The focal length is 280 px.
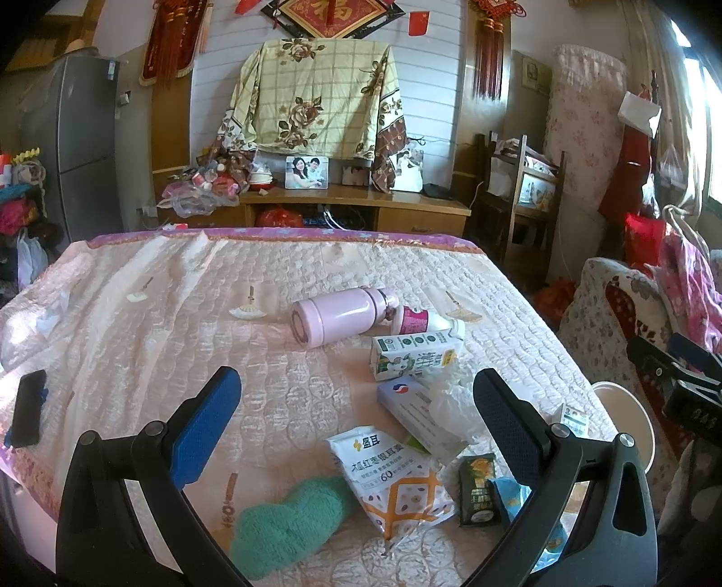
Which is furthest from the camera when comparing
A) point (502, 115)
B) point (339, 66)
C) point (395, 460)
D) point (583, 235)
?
point (502, 115)

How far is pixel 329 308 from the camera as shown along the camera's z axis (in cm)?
36.4

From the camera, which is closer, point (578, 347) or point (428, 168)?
point (578, 347)

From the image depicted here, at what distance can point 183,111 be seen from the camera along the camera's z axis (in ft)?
4.093

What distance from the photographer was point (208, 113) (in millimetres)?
1290

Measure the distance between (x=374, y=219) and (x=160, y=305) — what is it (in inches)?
49.66

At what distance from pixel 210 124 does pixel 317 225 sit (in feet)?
3.301

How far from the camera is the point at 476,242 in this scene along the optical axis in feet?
5.521

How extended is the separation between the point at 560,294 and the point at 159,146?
265.1cm

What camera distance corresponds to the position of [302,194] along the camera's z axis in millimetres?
1413

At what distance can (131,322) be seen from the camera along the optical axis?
376mm

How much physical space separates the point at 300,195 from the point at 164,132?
45.35 inches

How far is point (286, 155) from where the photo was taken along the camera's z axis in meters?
1.450

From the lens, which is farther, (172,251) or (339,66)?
(339,66)

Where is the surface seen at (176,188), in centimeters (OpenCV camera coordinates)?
(-101.0, -59.3, 122.8)

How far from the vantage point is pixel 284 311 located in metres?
0.452

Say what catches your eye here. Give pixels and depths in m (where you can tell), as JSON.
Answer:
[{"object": "green fluffy cloth", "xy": [289, 519], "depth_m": 0.153}, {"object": "milk carton", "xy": [413, 357], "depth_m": 0.329}, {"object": "white bottle", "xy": [424, 322], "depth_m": 0.387}, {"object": "bed", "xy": [136, 325], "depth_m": 0.371}, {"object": "black phone", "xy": [27, 409]}, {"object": "white snack packet", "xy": [391, 481], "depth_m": 0.207}]

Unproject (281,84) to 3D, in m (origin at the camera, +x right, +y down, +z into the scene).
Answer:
(-0.422, -1.179, 1.182)
